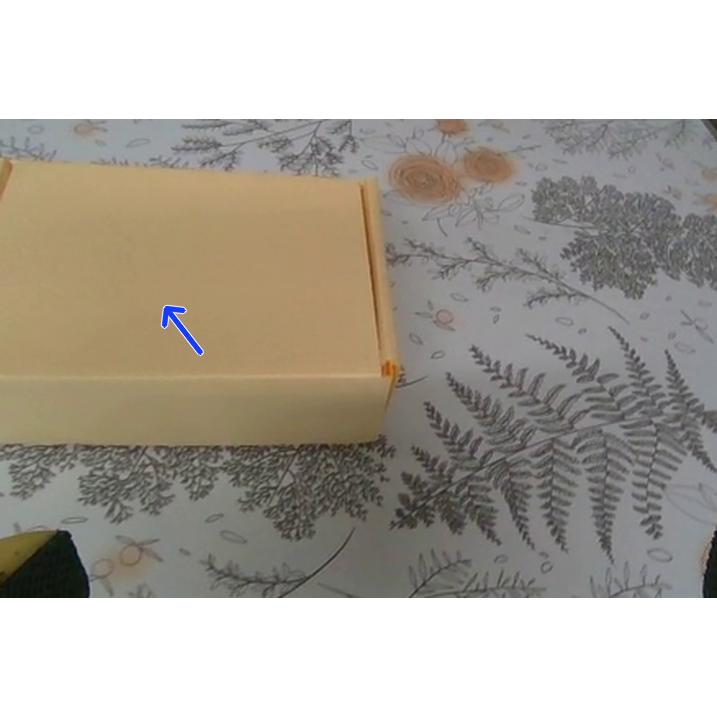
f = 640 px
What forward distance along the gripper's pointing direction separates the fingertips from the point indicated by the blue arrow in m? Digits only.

0.131

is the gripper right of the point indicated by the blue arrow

yes

